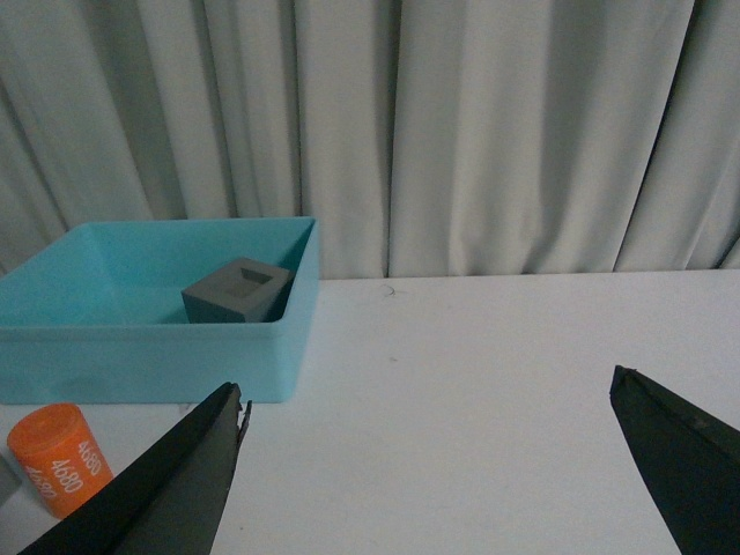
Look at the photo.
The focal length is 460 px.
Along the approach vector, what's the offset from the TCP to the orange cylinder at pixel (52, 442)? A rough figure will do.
Roughly 141 mm
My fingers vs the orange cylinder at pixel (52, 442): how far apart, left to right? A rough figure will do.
229 mm left
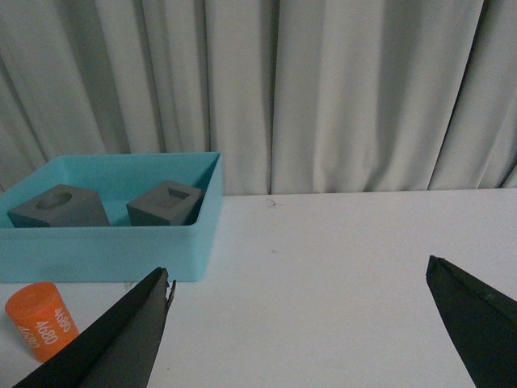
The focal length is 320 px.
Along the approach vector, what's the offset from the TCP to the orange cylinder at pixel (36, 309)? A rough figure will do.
Roughly 142 mm
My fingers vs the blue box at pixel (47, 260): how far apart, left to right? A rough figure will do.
294 mm left
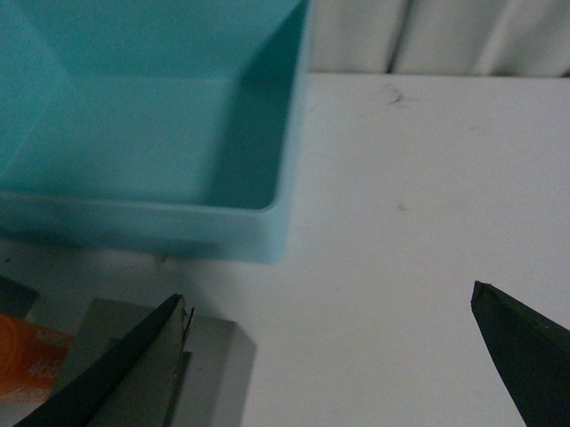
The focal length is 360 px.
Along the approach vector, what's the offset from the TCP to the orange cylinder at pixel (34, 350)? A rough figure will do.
Roughly 63 mm
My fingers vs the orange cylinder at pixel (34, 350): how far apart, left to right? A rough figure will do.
156 mm left
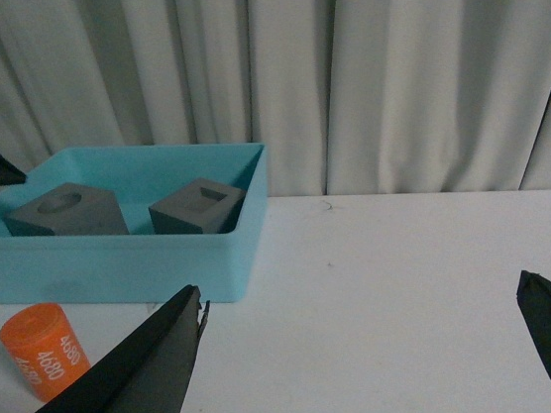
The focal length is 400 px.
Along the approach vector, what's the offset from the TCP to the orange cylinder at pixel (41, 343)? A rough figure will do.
Roughly 138 mm
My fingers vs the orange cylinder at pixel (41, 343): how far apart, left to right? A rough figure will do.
226 mm left
